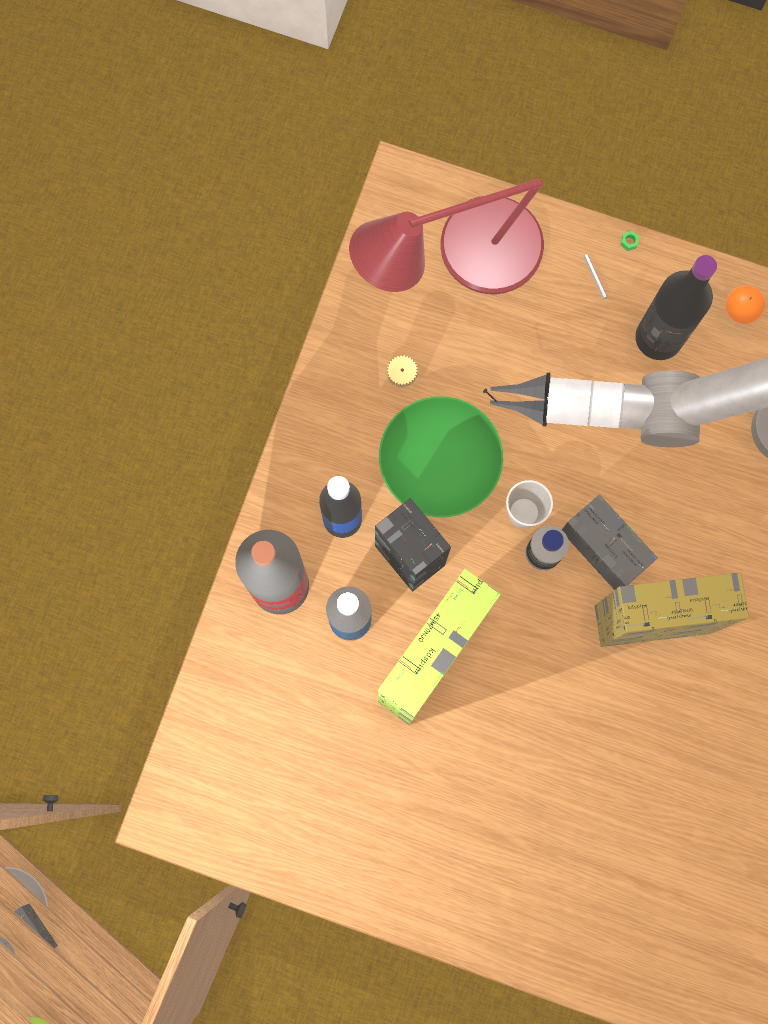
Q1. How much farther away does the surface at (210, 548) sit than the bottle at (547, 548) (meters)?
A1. The surface at (210, 548) sits 0.99 metres further back.

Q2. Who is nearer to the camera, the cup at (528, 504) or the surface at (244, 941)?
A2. The cup at (528, 504) is nearer.

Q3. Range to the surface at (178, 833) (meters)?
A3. It's roughly 1.94 metres from the lens.

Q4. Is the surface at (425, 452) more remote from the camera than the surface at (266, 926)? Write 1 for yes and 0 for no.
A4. 0

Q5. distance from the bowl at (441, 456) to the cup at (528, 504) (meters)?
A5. Estimated: 0.15 metres.

